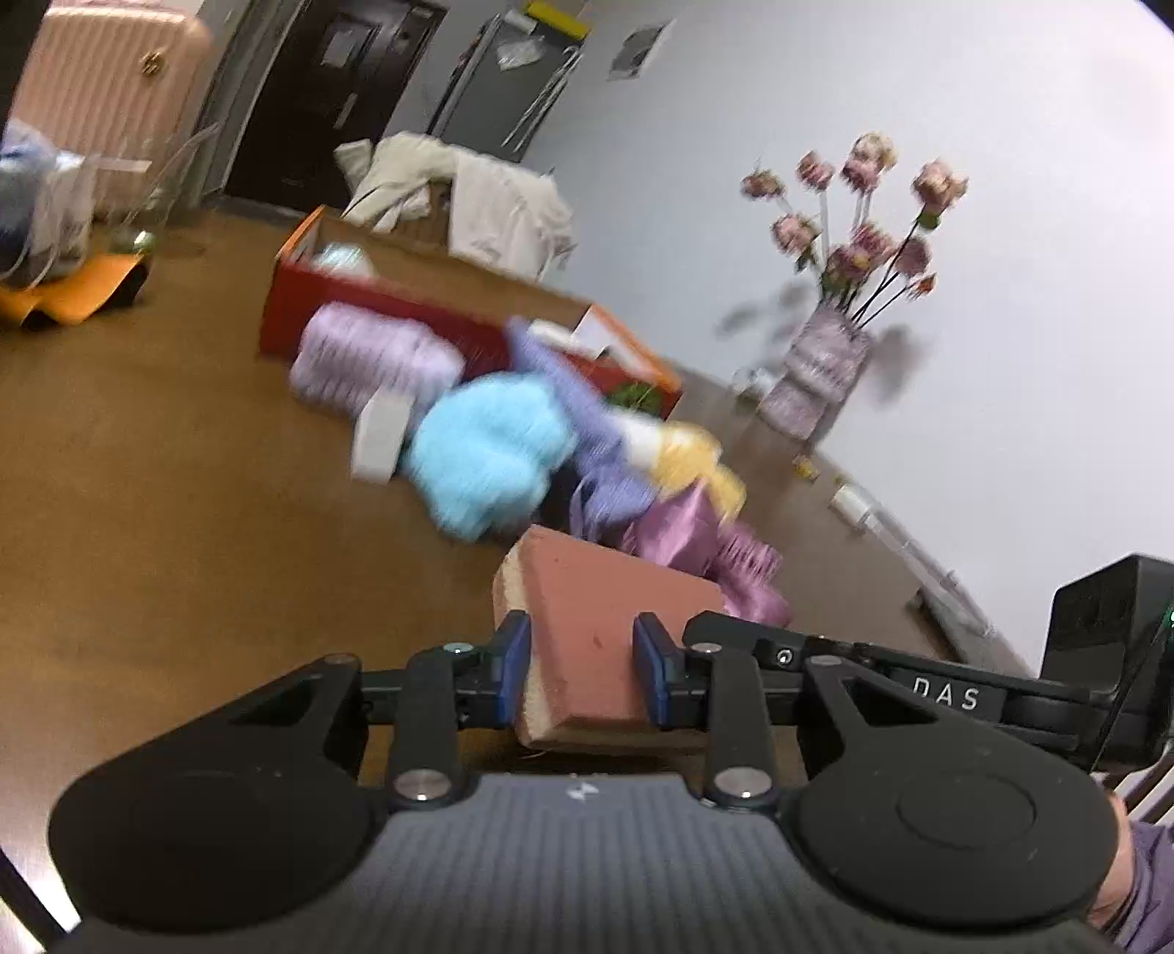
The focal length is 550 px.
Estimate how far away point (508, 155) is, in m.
2.722
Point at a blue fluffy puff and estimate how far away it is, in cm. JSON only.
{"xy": [486, 448], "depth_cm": 26.7}
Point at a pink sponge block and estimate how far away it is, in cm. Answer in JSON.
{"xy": [580, 594], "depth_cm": 17.3}
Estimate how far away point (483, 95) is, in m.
2.429
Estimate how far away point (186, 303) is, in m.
0.321
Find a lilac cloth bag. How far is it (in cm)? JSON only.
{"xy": [356, 352], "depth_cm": 28.1}
